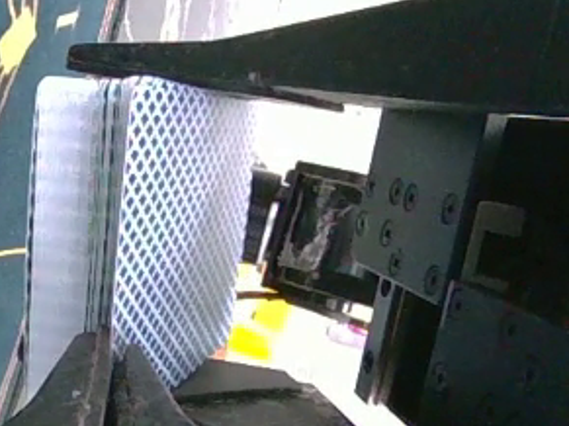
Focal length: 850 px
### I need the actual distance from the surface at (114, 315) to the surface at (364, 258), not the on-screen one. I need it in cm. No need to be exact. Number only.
8

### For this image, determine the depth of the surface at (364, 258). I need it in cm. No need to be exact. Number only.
21

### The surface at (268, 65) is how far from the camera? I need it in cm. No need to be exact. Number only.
17

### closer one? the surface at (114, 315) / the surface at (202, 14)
surface at (114, 315)

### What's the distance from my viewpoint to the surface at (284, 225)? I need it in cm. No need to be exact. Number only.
53

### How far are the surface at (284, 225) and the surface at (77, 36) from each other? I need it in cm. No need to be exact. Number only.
28

